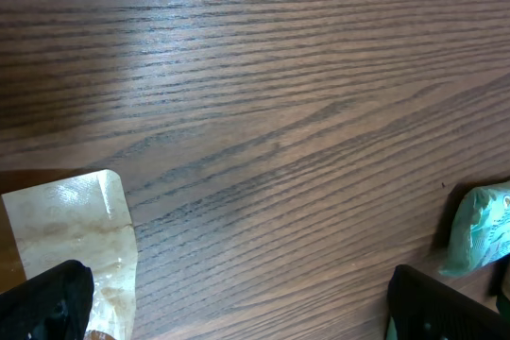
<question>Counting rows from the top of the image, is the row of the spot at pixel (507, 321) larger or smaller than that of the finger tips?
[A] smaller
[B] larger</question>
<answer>[B]</answer>
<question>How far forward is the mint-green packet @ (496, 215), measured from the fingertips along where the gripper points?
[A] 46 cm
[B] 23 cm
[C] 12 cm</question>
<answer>[C]</answer>
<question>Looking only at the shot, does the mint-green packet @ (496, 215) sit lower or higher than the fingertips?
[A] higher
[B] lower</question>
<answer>[A]</answer>
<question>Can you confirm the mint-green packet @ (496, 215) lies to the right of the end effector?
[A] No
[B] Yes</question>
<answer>[B]</answer>
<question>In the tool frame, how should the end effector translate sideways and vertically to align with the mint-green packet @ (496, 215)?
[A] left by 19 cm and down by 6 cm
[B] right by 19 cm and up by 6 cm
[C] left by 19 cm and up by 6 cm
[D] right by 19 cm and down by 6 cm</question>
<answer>[D]</answer>
